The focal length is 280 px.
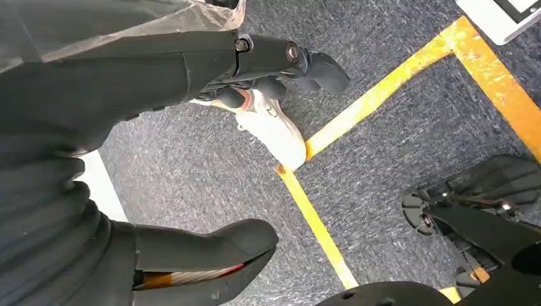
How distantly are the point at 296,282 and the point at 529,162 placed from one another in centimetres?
58.2

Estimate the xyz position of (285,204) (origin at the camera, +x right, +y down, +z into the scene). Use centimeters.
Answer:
(4.5, 14.0, 77.6)

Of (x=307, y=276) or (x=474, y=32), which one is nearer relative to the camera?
(x=474, y=32)

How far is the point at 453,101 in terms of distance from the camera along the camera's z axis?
0.500 metres

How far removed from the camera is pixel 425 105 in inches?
20.84

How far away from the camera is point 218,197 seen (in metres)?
0.970

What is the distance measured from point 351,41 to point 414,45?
0.129 m

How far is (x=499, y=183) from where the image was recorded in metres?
0.459

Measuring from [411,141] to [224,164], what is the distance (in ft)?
1.902

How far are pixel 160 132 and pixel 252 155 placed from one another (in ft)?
1.845

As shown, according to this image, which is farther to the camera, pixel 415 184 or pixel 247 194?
pixel 247 194

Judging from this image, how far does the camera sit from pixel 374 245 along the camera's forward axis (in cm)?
61.9

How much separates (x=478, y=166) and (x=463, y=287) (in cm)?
22.8

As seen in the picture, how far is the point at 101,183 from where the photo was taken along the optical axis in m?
1.615

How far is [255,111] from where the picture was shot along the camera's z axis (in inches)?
26.89

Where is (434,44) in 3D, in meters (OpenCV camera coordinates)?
(0.303, -0.204, 0.505)

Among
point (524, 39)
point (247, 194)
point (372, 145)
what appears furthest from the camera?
point (247, 194)

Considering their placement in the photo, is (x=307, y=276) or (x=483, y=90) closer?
(x=483, y=90)

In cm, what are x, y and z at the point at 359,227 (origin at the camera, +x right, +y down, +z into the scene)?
(20.8, 16.8, 64.0)

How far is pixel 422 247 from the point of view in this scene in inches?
21.85

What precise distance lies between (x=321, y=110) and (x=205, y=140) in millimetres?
483

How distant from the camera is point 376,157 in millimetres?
602

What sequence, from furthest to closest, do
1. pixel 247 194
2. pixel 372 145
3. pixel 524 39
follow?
pixel 247 194
pixel 372 145
pixel 524 39
